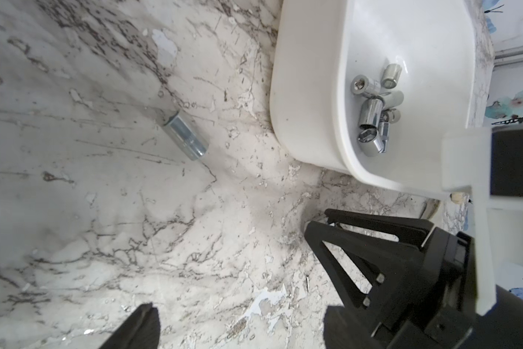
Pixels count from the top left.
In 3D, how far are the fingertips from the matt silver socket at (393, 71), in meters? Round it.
0.28 meters
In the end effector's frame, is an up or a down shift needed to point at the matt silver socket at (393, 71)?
up
